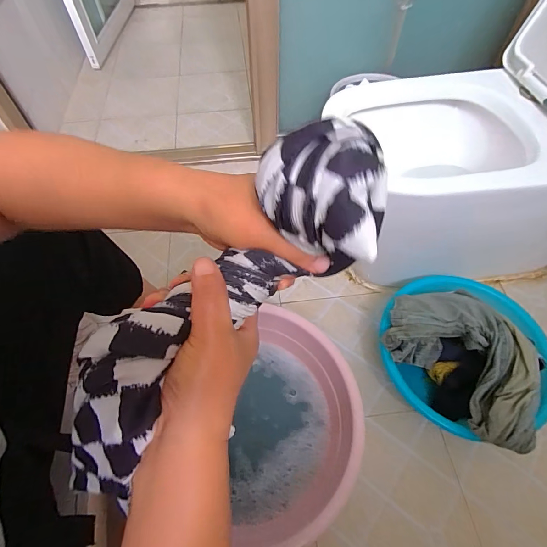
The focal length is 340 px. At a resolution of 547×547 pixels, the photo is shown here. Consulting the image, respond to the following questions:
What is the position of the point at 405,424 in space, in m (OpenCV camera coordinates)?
(0.289, 0.331, 0.754)

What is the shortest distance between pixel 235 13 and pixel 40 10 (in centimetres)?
94.2

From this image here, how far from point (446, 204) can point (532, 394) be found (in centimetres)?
35.7

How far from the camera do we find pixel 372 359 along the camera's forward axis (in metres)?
0.833

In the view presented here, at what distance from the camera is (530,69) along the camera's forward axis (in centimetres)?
72.1

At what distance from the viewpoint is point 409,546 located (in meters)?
0.651

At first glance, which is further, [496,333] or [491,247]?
[491,247]

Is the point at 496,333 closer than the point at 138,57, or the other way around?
the point at 496,333

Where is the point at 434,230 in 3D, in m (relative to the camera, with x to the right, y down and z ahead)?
(0.335, -0.089, 0.716)

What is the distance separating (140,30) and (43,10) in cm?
41.2

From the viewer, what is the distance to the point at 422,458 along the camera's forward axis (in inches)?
28.36

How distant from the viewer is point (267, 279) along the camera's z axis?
0.249 metres

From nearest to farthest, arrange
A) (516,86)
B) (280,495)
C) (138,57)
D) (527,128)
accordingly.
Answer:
(280,495)
(527,128)
(516,86)
(138,57)

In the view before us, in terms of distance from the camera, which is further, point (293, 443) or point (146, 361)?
point (293, 443)

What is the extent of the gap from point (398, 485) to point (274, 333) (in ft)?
1.292

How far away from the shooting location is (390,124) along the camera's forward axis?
805 millimetres

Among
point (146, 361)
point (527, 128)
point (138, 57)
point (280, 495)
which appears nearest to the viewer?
point (146, 361)

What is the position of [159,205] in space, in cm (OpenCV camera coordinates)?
(-8.5, -5.0, 25.4)

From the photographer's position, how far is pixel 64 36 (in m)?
1.411

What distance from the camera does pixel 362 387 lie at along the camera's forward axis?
789mm

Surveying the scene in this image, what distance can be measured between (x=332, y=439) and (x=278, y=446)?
105 mm

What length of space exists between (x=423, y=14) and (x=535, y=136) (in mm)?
492

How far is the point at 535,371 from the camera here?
23.85 inches
